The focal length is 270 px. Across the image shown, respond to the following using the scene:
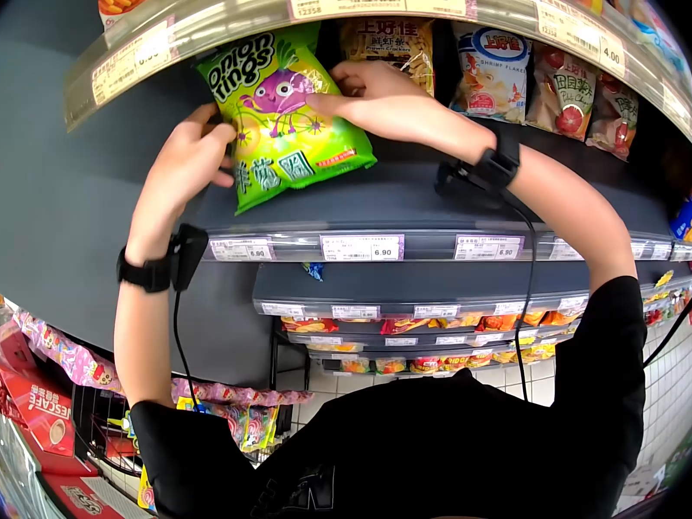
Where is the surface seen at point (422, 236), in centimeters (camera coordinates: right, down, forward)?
(9.1, -2.7, 30.9)

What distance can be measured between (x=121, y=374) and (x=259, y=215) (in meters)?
0.27

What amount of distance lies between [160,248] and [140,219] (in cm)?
3.1

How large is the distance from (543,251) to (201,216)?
49.8cm

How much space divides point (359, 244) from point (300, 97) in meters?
0.18

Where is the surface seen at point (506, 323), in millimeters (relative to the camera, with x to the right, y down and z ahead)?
(482, 191, 682)

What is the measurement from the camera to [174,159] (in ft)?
0.57

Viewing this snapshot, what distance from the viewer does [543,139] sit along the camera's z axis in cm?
41.4

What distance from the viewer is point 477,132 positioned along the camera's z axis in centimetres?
17.4

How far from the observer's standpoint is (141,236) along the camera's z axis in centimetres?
17.2

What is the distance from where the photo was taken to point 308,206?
0.32 m

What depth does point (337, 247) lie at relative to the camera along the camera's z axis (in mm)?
328

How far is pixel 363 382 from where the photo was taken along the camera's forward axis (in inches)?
54.87

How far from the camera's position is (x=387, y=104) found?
0.18 m

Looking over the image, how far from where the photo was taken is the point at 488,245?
30.1 cm

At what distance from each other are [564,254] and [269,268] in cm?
57.0

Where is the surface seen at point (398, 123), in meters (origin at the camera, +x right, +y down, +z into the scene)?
(0.041, -0.104, 0.183)
